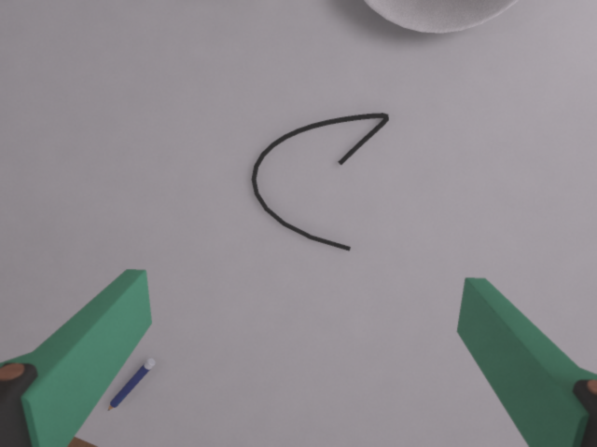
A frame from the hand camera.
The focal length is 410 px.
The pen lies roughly 375 mm from the fingertips.
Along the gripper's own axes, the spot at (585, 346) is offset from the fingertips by 272 mm right, 170 mm down and 228 mm forward.
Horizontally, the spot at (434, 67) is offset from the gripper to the right.
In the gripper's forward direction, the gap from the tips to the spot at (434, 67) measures 233 mm.
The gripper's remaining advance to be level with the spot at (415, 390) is 233 mm.
